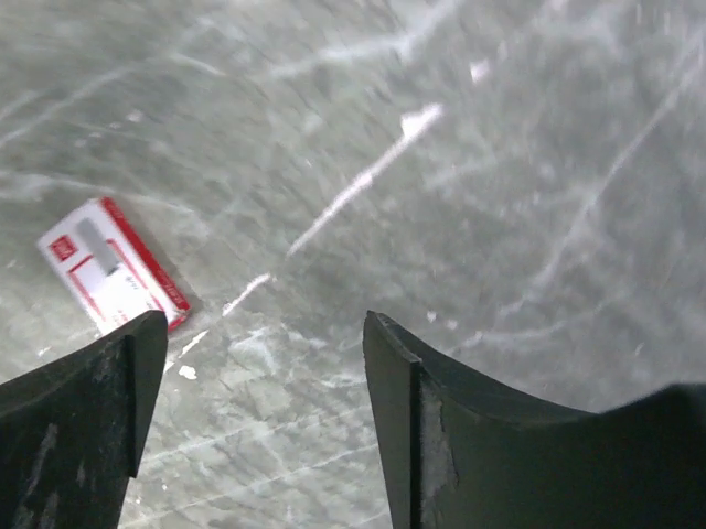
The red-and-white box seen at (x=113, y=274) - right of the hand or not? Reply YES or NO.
NO
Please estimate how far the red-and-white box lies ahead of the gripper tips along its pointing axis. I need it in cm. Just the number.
5.7
